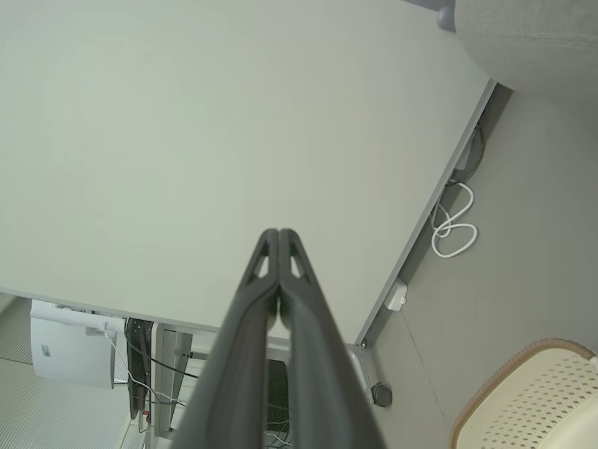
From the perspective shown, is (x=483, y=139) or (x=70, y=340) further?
(x=70, y=340)

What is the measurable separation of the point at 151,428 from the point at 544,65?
5.932ft

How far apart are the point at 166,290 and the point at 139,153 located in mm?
422

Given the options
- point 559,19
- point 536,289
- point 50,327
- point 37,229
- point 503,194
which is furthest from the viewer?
point 50,327

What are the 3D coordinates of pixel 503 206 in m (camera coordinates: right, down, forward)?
(0.437, -0.038, 0.670)

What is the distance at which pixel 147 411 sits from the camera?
1.344m

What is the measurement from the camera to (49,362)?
120.4 centimetres

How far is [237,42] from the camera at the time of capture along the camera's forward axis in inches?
23.20

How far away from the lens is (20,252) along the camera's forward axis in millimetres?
791

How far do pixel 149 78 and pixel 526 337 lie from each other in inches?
34.59

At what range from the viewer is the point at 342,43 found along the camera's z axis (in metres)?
0.606

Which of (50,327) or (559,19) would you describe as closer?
(559,19)

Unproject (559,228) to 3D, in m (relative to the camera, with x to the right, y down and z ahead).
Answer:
(0.452, 0.007, 0.540)

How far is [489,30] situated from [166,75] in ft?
1.848

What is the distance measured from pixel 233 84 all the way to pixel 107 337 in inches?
45.82

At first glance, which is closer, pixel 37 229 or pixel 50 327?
pixel 37 229

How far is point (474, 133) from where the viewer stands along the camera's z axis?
30.09 inches

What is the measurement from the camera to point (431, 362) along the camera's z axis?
0.783 m

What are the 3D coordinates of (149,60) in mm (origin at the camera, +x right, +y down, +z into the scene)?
(-301, -331, 588)

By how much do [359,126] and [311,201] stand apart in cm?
20.8

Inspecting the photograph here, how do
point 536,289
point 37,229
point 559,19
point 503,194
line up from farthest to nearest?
point 37,229
point 503,194
point 536,289
point 559,19

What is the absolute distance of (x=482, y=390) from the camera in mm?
432

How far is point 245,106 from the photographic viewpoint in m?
0.651
